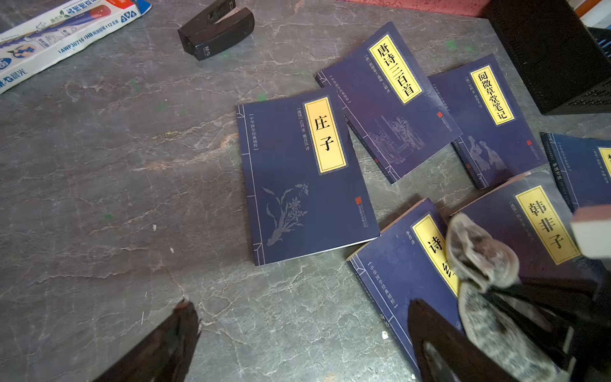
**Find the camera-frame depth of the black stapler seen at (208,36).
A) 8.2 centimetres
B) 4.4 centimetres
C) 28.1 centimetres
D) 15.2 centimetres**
C)

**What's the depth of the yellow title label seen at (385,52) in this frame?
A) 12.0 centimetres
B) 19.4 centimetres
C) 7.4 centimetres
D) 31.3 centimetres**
D)

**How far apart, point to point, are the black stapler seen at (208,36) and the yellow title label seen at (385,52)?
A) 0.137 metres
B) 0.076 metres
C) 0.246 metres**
C)

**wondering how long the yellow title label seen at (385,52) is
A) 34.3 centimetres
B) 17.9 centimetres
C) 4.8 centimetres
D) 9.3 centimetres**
D)

